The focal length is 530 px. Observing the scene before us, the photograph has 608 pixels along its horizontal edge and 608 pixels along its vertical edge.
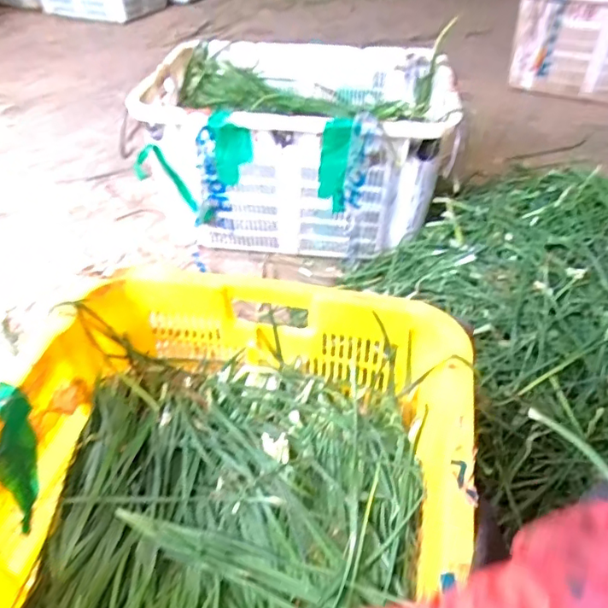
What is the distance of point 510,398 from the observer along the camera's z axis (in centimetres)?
90.3

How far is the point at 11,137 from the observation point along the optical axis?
172.1 centimetres

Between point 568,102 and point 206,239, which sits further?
point 568,102

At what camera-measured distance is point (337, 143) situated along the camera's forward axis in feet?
3.38

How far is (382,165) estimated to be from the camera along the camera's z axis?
1050 millimetres

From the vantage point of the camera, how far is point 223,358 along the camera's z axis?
0.72 meters

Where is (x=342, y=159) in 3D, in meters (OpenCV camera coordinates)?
(0.074, -0.283, 1.044)

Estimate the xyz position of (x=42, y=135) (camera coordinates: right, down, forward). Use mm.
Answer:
(-850, -548, 1736)

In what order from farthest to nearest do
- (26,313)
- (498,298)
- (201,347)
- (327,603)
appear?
(26,313) > (498,298) > (201,347) > (327,603)

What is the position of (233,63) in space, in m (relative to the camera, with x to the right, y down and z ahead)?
(-0.173, -0.592, 1.316)

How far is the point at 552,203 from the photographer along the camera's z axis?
1.05m

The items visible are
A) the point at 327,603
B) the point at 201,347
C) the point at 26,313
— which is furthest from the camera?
the point at 26,313

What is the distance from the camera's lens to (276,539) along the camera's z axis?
583 mm

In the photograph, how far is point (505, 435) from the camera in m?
0.86

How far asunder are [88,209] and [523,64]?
159.9 centimetres

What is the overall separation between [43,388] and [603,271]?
914 mm

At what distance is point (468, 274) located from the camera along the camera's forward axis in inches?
38.80

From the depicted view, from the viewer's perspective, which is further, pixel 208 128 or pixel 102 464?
pixel 208 128

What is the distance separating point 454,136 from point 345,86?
47.8cm

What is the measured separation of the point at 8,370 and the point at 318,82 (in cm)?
96.5

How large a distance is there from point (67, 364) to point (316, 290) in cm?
29.8

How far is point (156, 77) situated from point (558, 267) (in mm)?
916

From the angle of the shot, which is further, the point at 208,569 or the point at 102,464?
the point at 102,464
